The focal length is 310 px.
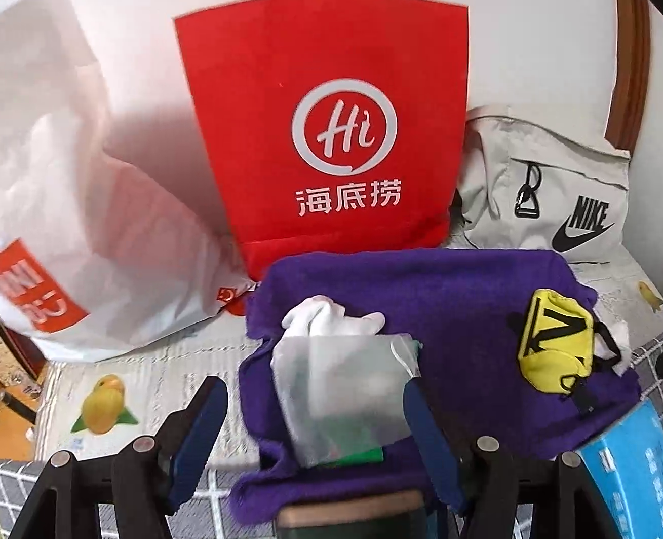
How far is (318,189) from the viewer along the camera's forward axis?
0.268m

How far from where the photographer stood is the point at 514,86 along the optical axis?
1.132 ft

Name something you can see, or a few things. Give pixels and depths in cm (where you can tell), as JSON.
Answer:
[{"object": "translucent white mesh pouch", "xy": [341, 395]}, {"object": "white glove", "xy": [325, 311], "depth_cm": 21.6}, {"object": "white plastic bag", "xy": [57, 192], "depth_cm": 13.2}, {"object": "purple towel", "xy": [447, 303], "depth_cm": 29.3}, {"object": "red paper bag", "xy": [325, 126], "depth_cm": 22.9}, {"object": "green packet", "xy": [356, 458], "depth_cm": 18.6}]

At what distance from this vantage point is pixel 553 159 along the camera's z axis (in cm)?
27.7

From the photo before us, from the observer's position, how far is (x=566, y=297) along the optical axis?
248 millimetres

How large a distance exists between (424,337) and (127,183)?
0.279 metres

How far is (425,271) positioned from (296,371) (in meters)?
0.174

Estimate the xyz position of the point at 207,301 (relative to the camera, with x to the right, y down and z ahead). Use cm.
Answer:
(-12.0, 2.9, 28.3)

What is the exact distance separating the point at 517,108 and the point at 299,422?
0.373 metres

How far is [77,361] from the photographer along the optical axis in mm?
245

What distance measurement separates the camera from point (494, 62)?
1.042ft

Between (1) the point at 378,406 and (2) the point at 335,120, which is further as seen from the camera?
(2) the point at 335,120

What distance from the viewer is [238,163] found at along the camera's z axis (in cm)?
23.9

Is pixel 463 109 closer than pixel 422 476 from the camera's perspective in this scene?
No

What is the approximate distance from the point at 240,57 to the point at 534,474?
270mm

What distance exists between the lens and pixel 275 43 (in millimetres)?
178

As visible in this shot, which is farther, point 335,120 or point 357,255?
point 357,255

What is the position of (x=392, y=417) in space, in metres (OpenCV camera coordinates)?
(0.044, 0.104, 0.201)
